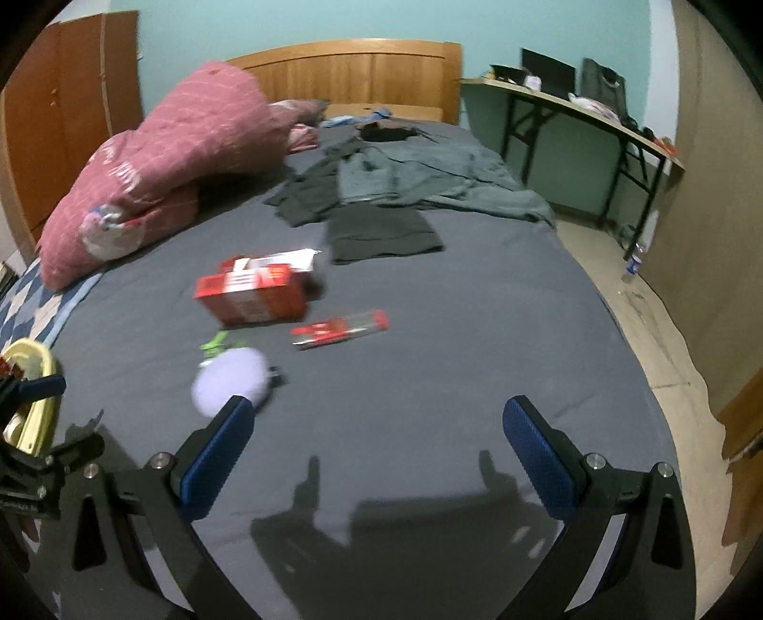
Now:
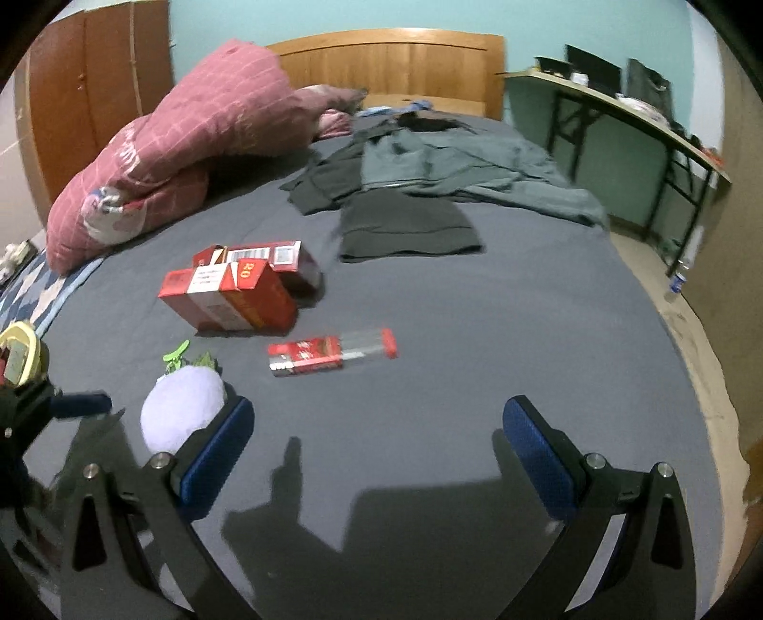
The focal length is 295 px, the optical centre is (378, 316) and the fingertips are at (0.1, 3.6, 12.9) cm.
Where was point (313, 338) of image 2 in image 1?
[326, 321]
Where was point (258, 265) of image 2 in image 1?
[284, 268]
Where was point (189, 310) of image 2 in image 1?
[222, 308]
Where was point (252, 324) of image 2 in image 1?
[275, 315]
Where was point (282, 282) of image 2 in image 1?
[299, 281]
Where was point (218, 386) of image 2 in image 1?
[263, 360]
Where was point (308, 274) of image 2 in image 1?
[314, 274]
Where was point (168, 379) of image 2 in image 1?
[216, 360]
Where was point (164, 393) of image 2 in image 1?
[217, 369]
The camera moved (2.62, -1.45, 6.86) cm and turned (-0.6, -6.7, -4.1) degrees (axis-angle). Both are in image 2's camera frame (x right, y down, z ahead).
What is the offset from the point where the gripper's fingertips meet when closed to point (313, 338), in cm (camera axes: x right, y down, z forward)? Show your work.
Same point in image 1: (326, 321)
Lens distortion: small
Without the rotation = (326, 321) rotated by (0.6, 6.7, 4.1) degrees = (361, 315)
Disparity in x = 361 − 313 = 48 px
Pixels from centre = 361 − 378 = -17 px
Depth = (focal length × move right − pixels from centre × move ahead) ÷ disparity = (295 × 2.62 − (-17) × 6.86) ÷ 48 = (772.9 − (-116.62)) ÷ 48 = 889.52 ÷ 48 = 18.5 cm
Right of the camera = (x − centre x) × depth ÷ focal length = (313 − 378) × 18.5 ÷ 295 = -4.1 cm
Down from the camera = (y − centre y) × depth ÷ focal length = (338 − 316) × 18.5 ÷ 295 = 1.4 cm
Offset = (right, down, depth) − fingertips = (-4.1, 1.4, 18.5) − (0.1, 3.6, 12.9) = (-4.2, -2.2, 5.6) cm
Would the fingertips close on that exact spot? no
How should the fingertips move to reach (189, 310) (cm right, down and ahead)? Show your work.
Same point in image 1: (222, 308)
Lens distortion: too large to triangulate
Depth ≈ 17.9 cm
Right of the camera ≈ -13.5 cm
Down from the camera ≈ -0.4 cm
Offset = (right, down, depth) − fingertips = (-13.5, -0.4, 17.9) − (0.1, 3.6, 12.9) = (-13.6, -4.0, 5.0) cm
Would the fingertips close on that exact spot? no
